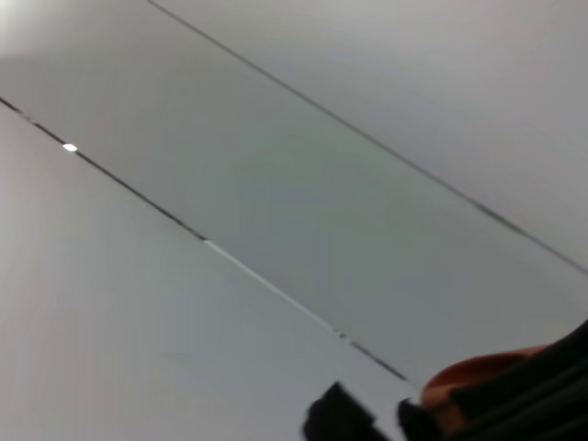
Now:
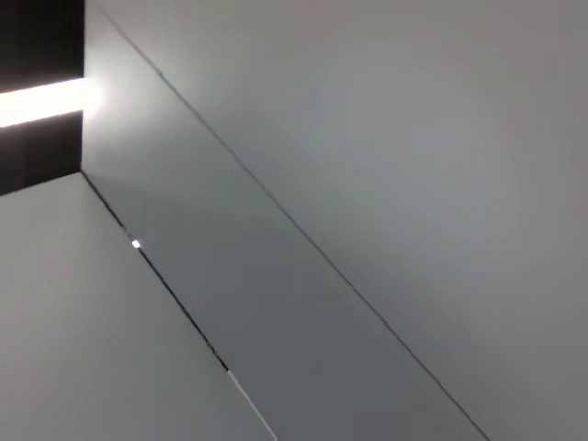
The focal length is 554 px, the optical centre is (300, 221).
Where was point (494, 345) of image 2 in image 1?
[447, 87]
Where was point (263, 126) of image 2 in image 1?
out of view
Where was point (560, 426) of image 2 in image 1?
[536, 152]
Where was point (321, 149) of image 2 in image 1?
out of view
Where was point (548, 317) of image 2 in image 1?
[501, 26]
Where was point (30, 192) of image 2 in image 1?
out of view
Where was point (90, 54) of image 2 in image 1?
out of view
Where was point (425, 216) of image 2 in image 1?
out of view
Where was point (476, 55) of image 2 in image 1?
out of view
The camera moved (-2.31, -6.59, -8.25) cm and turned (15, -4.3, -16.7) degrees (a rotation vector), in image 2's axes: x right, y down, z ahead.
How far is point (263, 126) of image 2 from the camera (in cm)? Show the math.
Same point in image 1: out of view, so can't triangulate
Estimated depth: about 67.9 cm
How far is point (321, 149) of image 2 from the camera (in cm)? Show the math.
Same point in image 1: out of view, so can't triangulate
Estimated depth: about 61.9 cm
